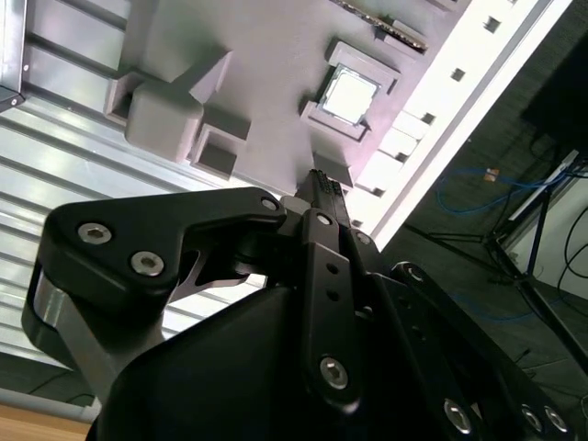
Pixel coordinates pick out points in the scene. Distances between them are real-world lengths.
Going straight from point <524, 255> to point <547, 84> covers 57.7 centimetres.
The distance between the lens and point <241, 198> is 11.2 centimetres.
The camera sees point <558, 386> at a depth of 196.7 centimetres.
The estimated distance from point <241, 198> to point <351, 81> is 19.9 centimetres.
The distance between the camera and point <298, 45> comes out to 27.2 centimetres.
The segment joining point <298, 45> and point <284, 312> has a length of 24.2 centimetres.
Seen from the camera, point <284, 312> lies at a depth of 8.4 centimetres.
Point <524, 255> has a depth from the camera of 128.9 centimetres.
